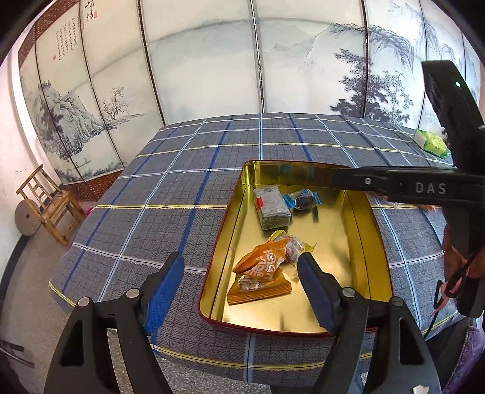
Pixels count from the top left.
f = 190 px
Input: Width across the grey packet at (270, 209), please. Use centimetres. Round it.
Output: about 4 centimetres
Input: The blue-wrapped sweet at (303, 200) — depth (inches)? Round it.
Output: about 10 inches
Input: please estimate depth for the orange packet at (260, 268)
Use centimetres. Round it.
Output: about 17 centimetres
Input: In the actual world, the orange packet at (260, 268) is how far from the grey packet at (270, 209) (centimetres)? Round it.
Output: about 9 centimetres
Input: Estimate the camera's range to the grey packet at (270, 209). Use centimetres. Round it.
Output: about 24 centimetres
